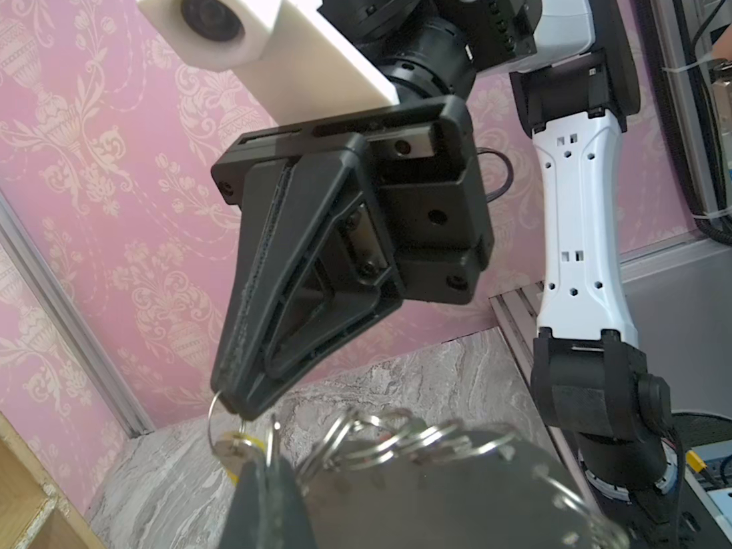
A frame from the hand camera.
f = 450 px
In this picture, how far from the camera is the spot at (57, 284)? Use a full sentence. The estimated depth of the spot at (57, 284) from the camera is 29.8 inches.
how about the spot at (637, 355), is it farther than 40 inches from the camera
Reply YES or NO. NO.
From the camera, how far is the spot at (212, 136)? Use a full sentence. From the viewpoint of this photo, the spot at (212, 136) is 25.9 inches away.
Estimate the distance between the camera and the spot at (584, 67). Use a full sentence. The z-distance from the camera to the spot at (584, 67) is 16.7 inches.
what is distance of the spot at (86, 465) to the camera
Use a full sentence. Looking through the camera, the spot at (86, 465) is about 30.4 inches away.
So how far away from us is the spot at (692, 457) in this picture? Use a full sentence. Measured from the camera, the spot at (692, 457) is 19.3 inches away.
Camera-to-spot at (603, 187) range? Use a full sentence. In camera coordinates, the spot at (603, 187) has a depth of 16.8 inches.
